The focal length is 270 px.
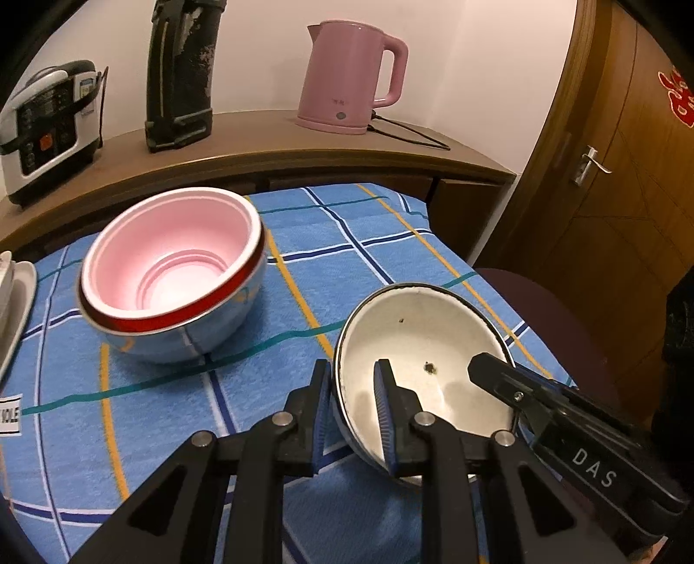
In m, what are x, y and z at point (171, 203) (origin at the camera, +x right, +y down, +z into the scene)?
(-0.129, -0.069, 0.153)

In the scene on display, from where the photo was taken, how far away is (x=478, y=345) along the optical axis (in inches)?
5.89

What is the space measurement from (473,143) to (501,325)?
0.766 meters

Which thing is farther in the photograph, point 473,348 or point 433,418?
point 473,348

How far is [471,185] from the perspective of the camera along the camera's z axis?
20.83 inches

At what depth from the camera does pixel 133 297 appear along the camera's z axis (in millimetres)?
139

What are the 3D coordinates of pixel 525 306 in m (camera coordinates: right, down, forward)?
(0.370, 0.015, 0.471)

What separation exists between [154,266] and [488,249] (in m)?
0.869

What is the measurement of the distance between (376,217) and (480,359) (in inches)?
8.24

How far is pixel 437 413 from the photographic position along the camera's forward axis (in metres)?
0.148

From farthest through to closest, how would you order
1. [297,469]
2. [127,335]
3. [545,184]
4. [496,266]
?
1. [496,266]
2. [545,184]
3. [127,335]
4. [297,469]

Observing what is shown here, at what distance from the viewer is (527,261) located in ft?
2.301

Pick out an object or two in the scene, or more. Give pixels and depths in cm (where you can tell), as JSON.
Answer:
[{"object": "blue checked cloth", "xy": [165, 412], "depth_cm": 11.8}, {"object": "white enamel bowl", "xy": [434, 343], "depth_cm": 16.5}, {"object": "wooden door", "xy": [607, 152]}, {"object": "black flask", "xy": [180, 74]}, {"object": "pink kettle", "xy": [347, 74], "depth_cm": 34.0}, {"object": "rice cooker", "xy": [44, 126]}]

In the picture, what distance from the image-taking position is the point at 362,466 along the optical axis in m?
0.123

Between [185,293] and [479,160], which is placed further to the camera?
[479,160]

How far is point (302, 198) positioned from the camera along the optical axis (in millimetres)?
301

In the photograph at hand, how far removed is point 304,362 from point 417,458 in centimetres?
10.7

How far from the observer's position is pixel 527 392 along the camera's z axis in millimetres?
102
